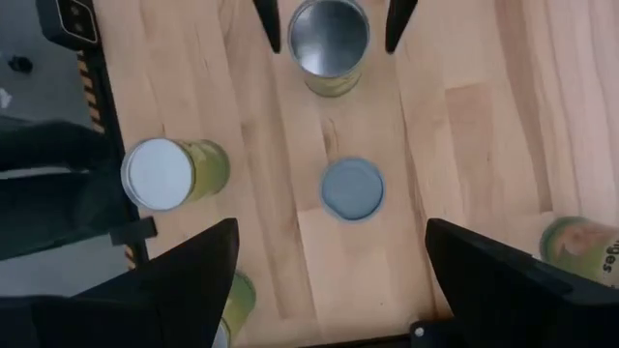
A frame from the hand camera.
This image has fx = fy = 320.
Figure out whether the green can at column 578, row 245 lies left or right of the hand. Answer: Right
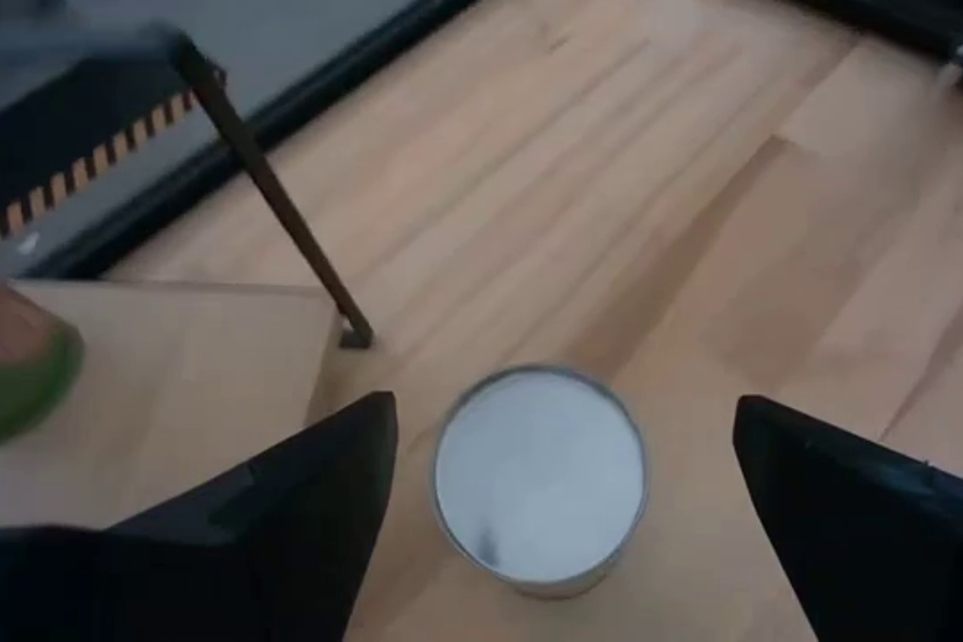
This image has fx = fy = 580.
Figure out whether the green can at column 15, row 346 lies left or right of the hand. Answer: Left
